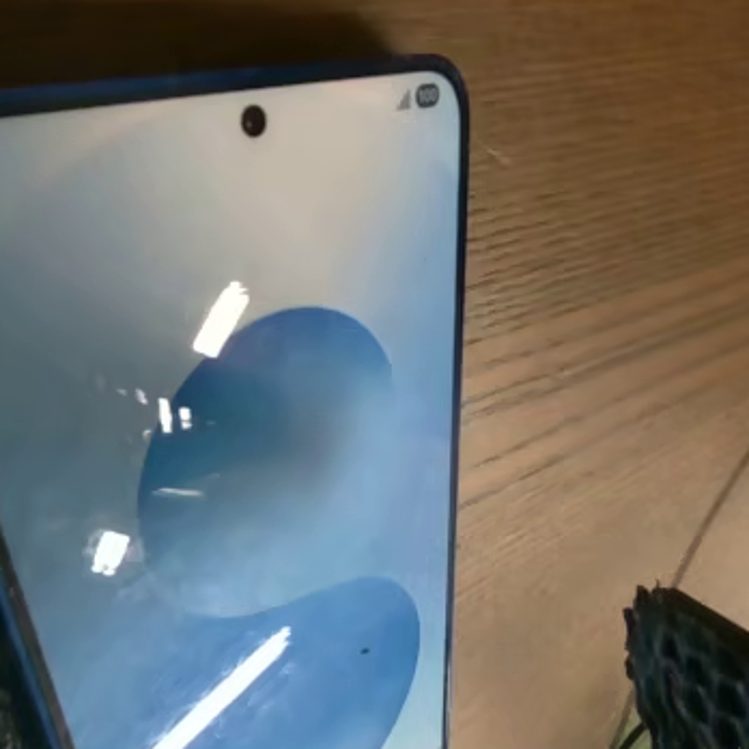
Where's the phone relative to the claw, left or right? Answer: Left
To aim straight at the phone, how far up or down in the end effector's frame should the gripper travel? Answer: 9 millimetres up
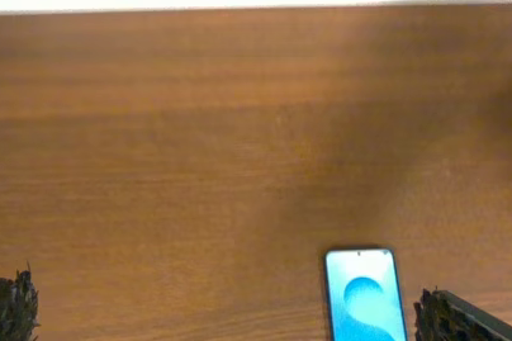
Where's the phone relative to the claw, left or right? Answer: Right
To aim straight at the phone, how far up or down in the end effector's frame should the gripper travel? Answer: 256 millimetres down
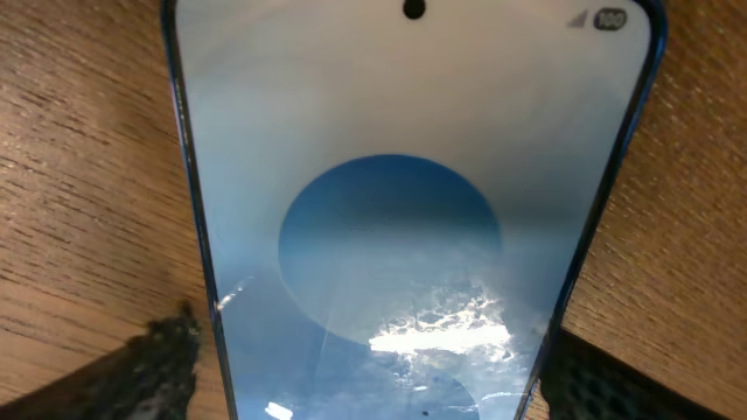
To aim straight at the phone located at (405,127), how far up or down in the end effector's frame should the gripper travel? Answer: 56 millimetres up
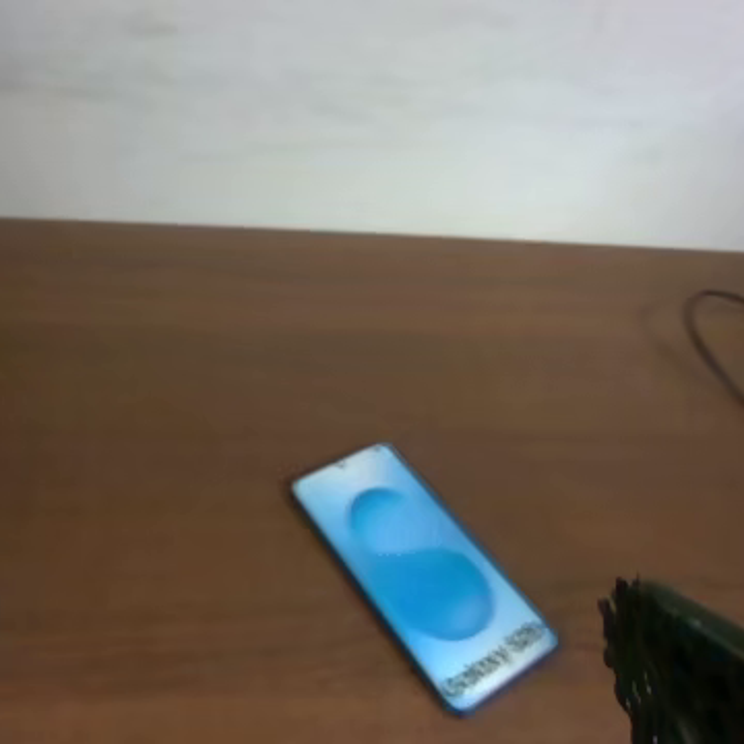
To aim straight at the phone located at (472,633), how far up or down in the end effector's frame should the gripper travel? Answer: 202 millimetres down
